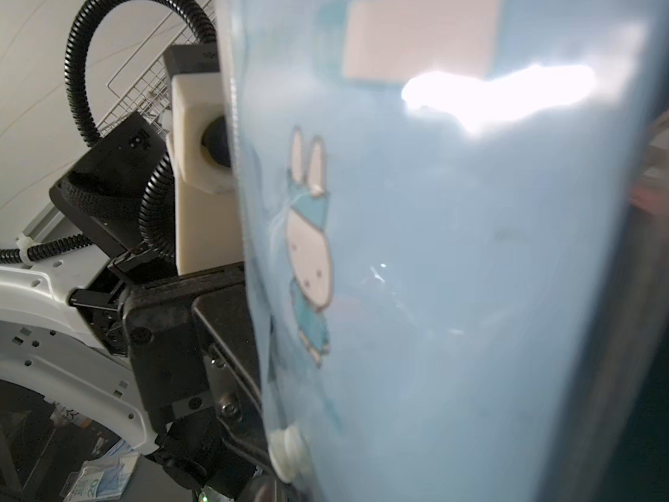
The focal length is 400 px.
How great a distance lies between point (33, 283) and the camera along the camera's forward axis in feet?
0.91

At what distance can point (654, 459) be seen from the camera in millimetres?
277

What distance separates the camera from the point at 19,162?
59.7 cm

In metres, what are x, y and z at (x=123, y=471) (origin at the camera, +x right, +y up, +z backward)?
(-0.414, -0.403, -0.768)

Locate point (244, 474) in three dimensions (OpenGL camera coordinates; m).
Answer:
(-0.108, -0.251, -0.473)

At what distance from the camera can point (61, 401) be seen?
0.38 metres

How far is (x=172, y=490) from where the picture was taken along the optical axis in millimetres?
632

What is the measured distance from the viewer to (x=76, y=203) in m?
0.21

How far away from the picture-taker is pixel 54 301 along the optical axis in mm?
275

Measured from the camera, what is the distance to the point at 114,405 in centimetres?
38.7

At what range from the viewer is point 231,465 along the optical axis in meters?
0.46

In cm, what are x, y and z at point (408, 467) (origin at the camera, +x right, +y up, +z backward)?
(1.1, -3.1, -6.0)
